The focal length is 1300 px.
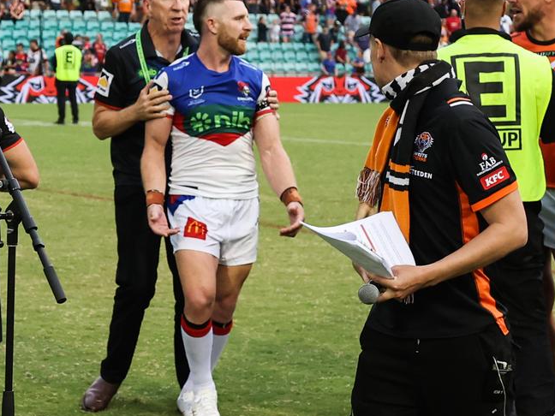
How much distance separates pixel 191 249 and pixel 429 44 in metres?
2.57

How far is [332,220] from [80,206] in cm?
299

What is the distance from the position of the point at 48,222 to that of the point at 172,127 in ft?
23.5

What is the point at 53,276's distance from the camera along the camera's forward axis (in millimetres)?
4731

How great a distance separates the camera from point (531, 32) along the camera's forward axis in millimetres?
6417

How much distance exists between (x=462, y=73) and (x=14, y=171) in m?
2.04

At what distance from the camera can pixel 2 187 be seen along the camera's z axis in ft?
17.7

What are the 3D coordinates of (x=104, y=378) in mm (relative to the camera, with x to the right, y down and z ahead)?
(-896, 887, 6844)

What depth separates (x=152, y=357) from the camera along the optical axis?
8032mm

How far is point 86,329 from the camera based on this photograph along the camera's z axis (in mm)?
8719

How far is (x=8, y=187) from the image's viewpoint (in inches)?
197

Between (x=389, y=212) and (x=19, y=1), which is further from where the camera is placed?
(x=19, y=1)

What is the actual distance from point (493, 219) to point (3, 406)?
2116 millimetres

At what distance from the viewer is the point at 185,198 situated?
21.4 ft

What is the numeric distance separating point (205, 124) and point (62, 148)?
49.8ft

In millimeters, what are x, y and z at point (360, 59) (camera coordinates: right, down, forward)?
(2530, -4551, 39811)

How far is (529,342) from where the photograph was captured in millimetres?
5894

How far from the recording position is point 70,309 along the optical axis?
30.7 feet

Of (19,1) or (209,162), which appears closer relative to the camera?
(209,162)

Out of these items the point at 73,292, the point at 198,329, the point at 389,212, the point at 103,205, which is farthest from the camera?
the point at 103,205

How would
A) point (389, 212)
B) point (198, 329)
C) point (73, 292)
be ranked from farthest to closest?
point (73, 292), point (198, 329), point (389, 212)

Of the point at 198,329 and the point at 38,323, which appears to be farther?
the point at 38,323

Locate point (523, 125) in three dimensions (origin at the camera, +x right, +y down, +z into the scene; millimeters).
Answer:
(1107, -371, 5820)
